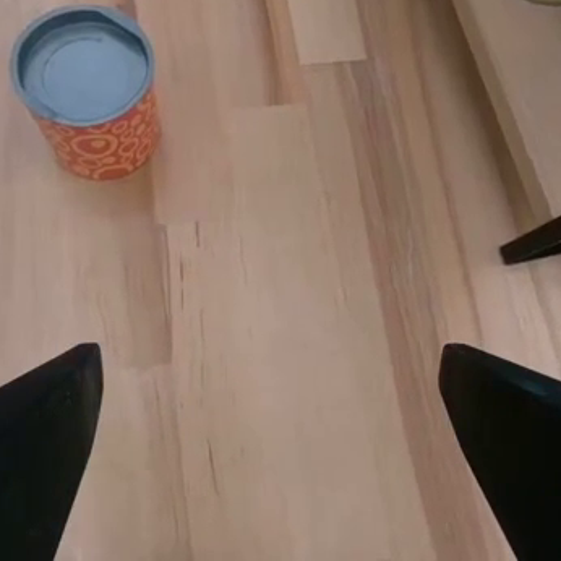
Input: how much to nudge the hand left or right for the can at (83, 52)
Measure in mm. Answer in a sentence.
Output: The sideways correction needed to align the end effector with the can at (83, 52) is 81 mm left.
Input: Give the up/down error between the gripper's forward axis and the can at (83, 52), measured in the wrist camera view. Measure in mm. Answer in a sentence.
Output: In the end effector frame, the vertical misalignment between the approach axis and the can at (83, 52) is 66 mm up.
Input: Is the can at (83, 52) still farther away than 400 mm along the line the tool tip is pointing? Yes or no?
Output: No.
